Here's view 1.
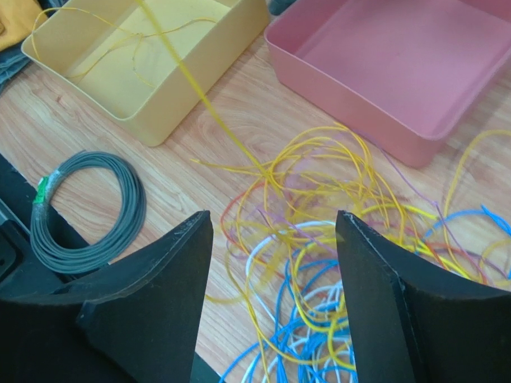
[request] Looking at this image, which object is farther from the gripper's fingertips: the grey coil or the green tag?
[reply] green tag
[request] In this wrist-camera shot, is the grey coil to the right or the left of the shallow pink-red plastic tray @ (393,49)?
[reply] left
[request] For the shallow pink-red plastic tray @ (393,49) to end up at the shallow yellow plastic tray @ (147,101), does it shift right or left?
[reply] left
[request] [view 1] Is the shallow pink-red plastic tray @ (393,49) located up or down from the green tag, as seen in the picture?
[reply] up
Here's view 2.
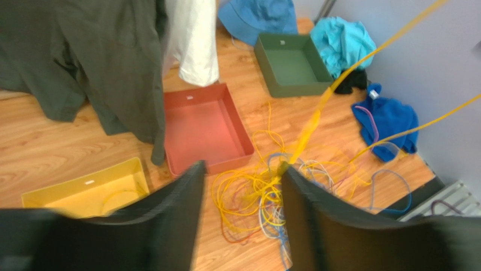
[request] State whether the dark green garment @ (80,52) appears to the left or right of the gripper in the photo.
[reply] left
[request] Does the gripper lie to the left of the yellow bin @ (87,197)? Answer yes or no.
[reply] No
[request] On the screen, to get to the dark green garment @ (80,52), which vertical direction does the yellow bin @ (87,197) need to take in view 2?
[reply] up
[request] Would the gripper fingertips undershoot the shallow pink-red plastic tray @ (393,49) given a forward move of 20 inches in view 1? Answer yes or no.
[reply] No
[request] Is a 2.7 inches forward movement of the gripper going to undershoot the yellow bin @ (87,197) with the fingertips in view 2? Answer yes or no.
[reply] Yes
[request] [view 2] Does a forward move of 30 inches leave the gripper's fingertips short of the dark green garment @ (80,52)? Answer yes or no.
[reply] No
